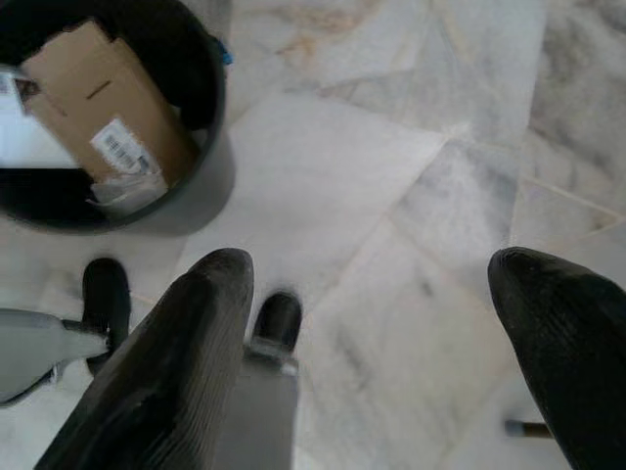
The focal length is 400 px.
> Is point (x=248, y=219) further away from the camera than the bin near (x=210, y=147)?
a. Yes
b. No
a. Yes
